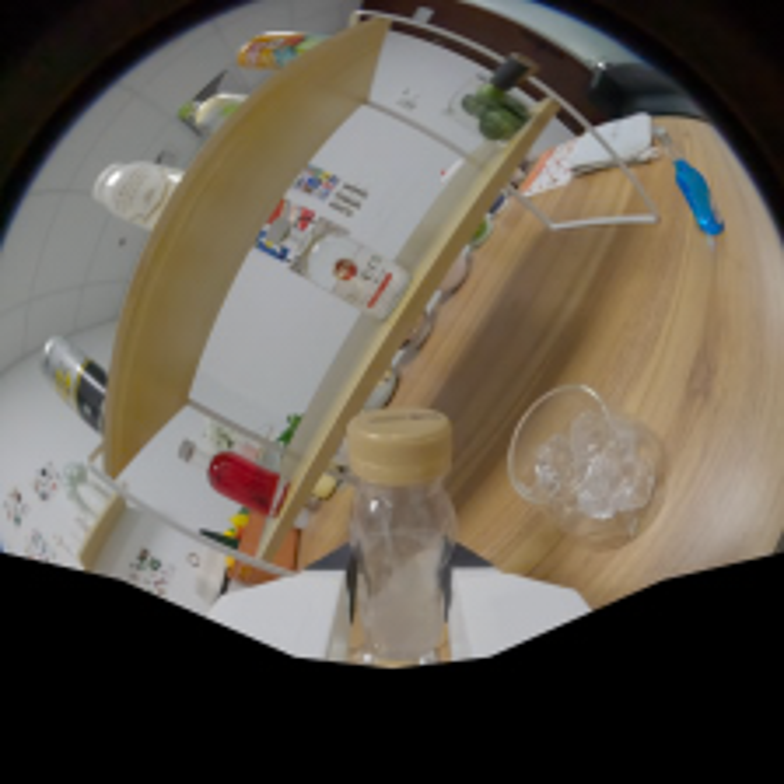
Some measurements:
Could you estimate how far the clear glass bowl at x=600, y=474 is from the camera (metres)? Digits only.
0.114
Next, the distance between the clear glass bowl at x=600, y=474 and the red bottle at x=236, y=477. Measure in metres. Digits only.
0.241
